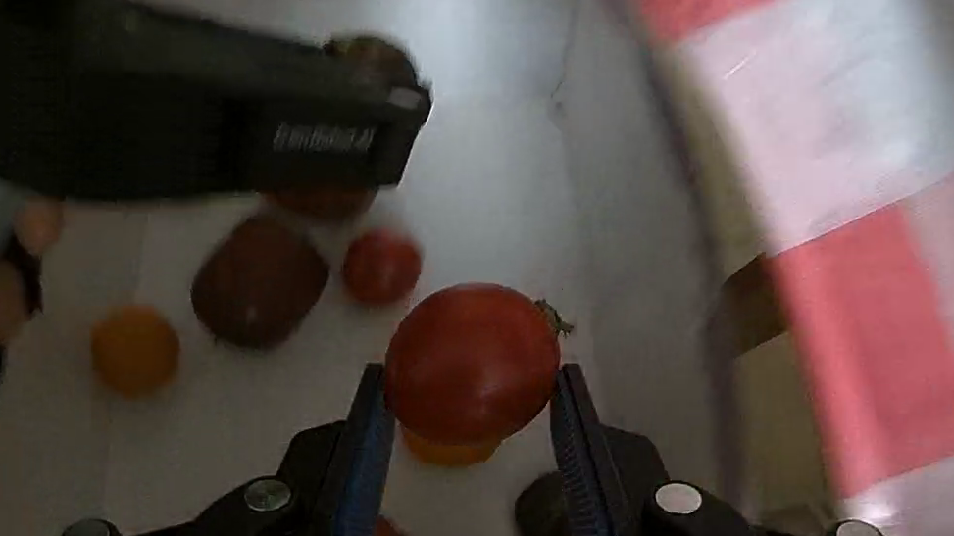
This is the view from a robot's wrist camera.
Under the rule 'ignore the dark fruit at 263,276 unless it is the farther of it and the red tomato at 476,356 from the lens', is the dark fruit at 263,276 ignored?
no
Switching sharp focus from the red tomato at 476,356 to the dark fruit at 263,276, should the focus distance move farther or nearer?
farther
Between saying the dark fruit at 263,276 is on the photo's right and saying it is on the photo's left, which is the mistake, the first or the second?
the first
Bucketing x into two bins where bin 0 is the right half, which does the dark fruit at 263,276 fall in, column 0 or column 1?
column 1
